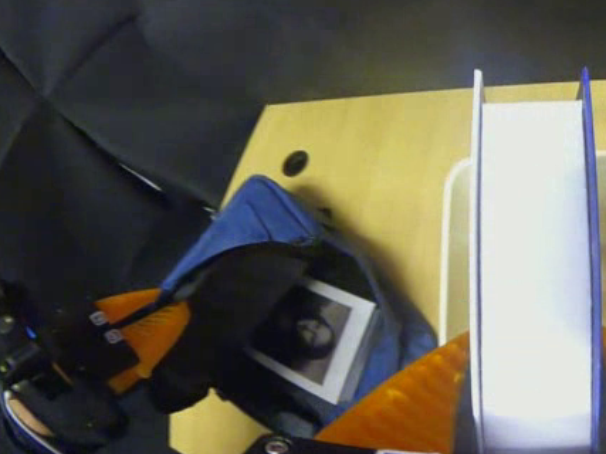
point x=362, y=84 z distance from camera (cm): 70.6
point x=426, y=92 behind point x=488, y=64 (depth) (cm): 15.4
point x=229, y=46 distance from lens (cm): 63.1
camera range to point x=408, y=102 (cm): 69.7
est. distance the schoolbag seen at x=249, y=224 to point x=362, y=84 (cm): 32.0
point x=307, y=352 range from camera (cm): 55.9
